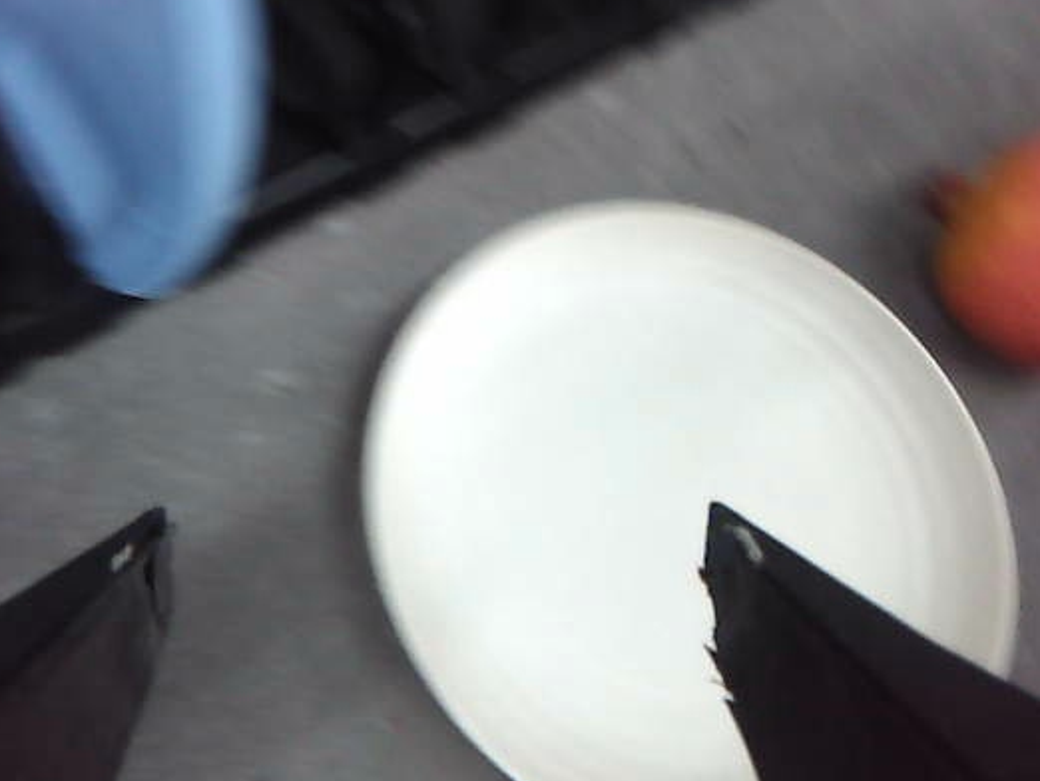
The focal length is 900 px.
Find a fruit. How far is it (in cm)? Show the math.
Pixel: (993, 267)
Edge pixels: (993, 162), (993, 349)
Size in pixels = 349 − 162 = 187 px
Real size ≈ 6.7 cm
Distance = focal length × real size ÷ size in pixels = 900 × 6.7 ÷ 187 = 32.2 cm
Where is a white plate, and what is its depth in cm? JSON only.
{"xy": [634, 363], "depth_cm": 33.1}
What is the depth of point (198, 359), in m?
0.33
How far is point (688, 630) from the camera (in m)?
0.29
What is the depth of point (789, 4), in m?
0.41
